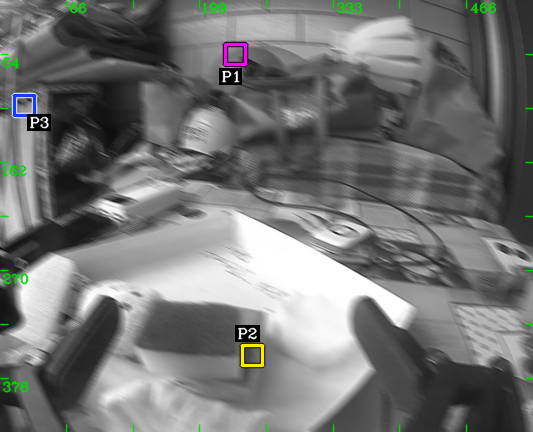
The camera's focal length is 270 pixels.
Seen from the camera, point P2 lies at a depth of 6 in.
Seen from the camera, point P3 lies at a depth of 27 in.
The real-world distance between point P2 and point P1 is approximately 33 in.
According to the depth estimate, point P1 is 29 in from the camera.
